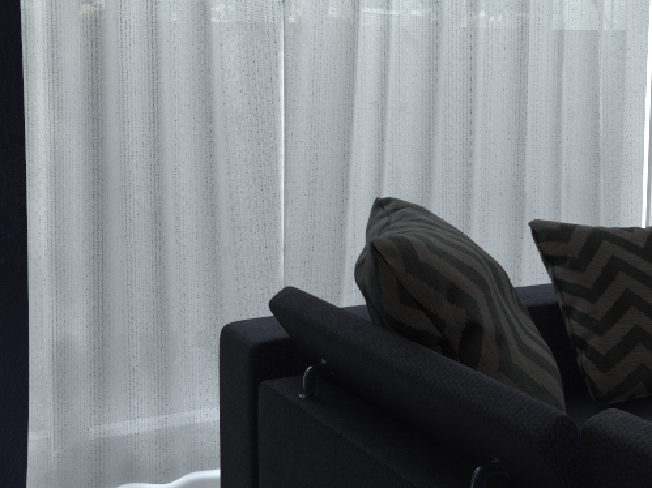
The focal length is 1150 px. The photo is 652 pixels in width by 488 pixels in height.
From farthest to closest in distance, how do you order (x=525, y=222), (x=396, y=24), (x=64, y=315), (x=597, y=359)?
(x=525, y=222)
(x=396, y=24)
(x=64, y=315)
(x=597, y=359)

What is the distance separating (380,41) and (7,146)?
3.00 ft

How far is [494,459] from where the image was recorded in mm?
1489

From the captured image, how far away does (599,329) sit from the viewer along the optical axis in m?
2.23

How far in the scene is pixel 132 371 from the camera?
2706 millimetres

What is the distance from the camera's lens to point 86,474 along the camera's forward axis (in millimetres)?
2675

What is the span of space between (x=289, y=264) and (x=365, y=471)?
1.15m

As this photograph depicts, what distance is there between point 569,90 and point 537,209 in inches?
13.3

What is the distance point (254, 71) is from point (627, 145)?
1.14m

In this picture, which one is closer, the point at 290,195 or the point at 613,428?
the point at 613,428

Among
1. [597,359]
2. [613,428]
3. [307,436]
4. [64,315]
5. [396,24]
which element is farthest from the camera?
[396,24]

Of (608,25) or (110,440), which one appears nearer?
(110,440)

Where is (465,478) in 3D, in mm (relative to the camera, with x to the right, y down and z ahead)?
(191, 319, 1575)

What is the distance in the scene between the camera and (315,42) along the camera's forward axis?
2.78 meters

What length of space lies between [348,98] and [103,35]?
1.93 ft

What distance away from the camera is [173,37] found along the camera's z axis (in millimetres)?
2621

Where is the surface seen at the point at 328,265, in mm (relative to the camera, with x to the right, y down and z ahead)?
(8, 52, 2828)

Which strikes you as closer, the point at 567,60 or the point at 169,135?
the point at 169,135

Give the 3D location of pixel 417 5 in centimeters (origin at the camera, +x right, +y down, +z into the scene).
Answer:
(23, -59, 284)

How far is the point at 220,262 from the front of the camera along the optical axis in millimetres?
2688

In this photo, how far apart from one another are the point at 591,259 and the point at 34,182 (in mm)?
1185

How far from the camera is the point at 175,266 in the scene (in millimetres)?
2703

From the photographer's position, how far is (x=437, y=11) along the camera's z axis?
2.82 metres
